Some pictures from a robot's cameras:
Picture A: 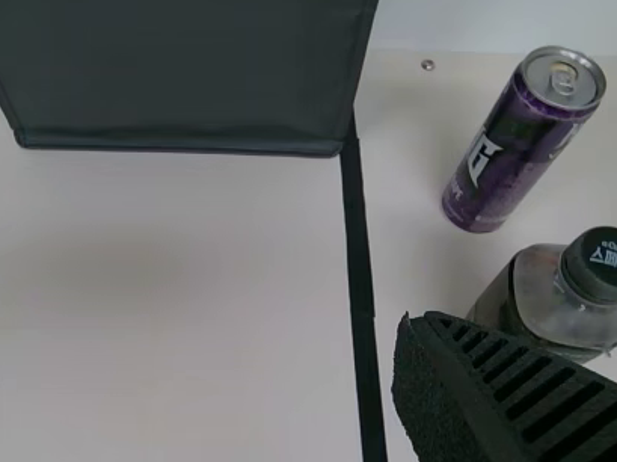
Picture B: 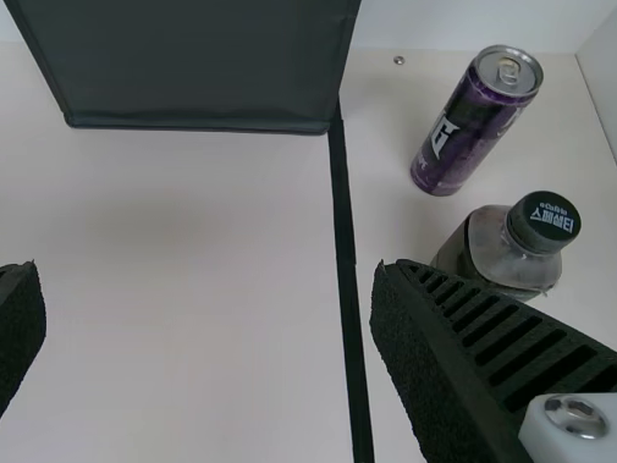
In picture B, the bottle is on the right.
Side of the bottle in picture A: right.
